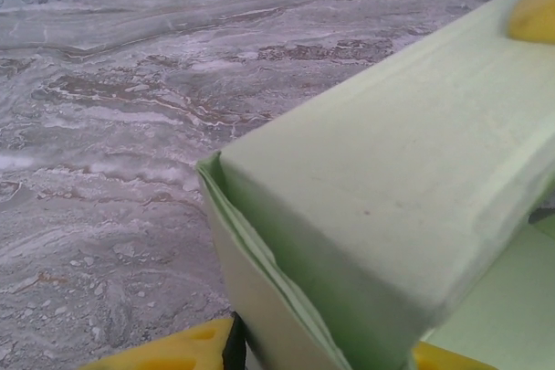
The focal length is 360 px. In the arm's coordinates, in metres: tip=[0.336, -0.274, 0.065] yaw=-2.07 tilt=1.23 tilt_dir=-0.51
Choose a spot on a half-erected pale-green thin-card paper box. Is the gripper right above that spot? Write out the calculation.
Half-erected pale-green thin-card paper box: at (362, 210)
Where the gripper would land: (286, 337)
Offset right in the image ≈ 0.009 m
Offset up in the image ≈ -0.004 m
Image right, in the arm's axes = (cos(yaw), sin(yaw)) = (cos(-2.07), sin(-2.07)) = (-0.479, -0.878)
Image up, in the arm's axes = (-sin(yaw), cos(yaw)) = (0.878, -0.479)
Move = offset right * image right + offset up * image up = 0.009 * (-0.479, -0.878) + (-0.004) * (0.878, -0.479) = (-0.008, -0.006) m
Target = tip + move = (0.336, -0.274) + (-0.008, -0.006) = (0.328, -0.280) m
Length of the move = sqrt((-0.008)^2 + (-0.006)^2) = 0.010 m
Lined up (within 0.02 m)? 0.010 < 0.02, so yes
